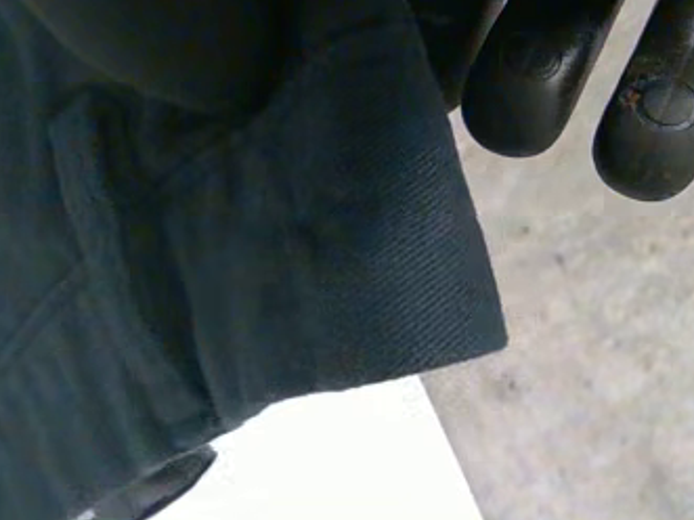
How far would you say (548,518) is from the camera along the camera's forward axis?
0.714 metres

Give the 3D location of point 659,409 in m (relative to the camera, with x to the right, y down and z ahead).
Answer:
(0.250, 0.119, 0.661)

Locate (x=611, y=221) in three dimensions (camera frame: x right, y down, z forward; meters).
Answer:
(0.219, -0.032, 0.674)

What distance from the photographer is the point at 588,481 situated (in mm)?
694

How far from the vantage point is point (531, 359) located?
71.4 cm

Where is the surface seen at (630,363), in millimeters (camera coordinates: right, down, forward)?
(230, 84, 671)

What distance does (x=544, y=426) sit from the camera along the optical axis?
71.2 cm

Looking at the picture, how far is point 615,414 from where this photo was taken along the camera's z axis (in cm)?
67.9

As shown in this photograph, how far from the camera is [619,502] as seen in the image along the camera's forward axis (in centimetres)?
68.1

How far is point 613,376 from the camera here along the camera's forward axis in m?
0.679

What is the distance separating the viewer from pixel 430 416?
751mm

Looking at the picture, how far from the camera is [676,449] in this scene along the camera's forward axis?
656mm
